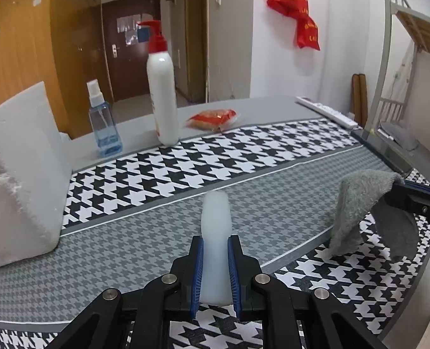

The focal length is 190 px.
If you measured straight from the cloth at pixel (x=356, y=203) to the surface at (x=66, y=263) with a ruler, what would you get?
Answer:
27.2 centimetres.
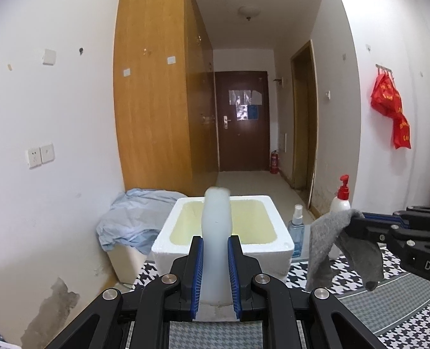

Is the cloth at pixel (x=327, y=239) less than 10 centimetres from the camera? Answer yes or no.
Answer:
No.
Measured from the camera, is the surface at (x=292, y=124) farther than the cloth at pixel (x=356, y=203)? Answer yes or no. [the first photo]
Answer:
Yes.
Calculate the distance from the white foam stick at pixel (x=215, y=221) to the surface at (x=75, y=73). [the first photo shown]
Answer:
176.3 centimetres.
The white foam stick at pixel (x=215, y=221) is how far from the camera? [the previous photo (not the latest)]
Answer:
13.3 centimetres.
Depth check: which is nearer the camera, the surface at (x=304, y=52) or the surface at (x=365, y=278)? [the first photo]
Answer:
The surface at (x=365, y=278).
